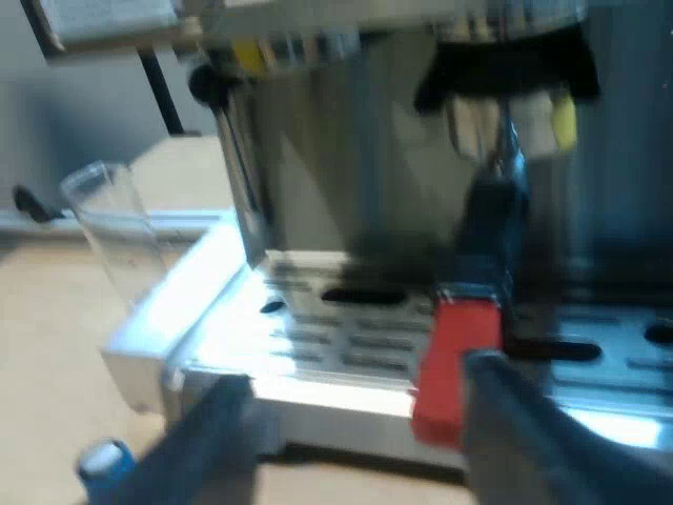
pixel (x=511, y=352) observed depth	335 mm
pixel (x=211, y=196) observed depth	705 mm
pixel (x=388, y=124) observed depth	373 mm
pixel (x=287, y=211) observed depth	432 mm
